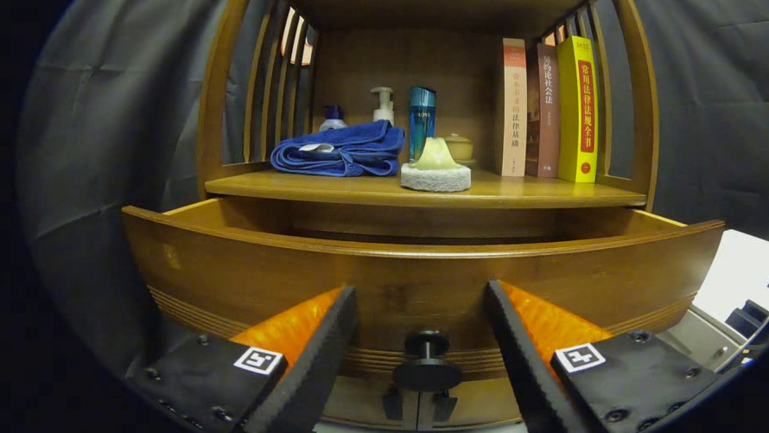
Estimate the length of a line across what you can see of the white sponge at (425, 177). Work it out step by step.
Physical size ~ 7.5 cm
Opposite edges: (400, 176), (470, 179)
Size in pixels = sqrt((470 - 400)**2 + (179 - 176)**2) = 70 px
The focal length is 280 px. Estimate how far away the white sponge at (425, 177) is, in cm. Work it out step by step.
Distance = focal length * physical size / size in pixels = 280 * 7.5 / 70 = 30.0 cm
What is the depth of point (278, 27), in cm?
39.8
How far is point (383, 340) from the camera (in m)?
0.148
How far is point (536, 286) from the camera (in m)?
0.150
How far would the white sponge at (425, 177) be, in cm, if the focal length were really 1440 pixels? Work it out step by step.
Distance = focal length * physical size / size in pixels = 1440 * 7.5 / 70 = 154.3 cm
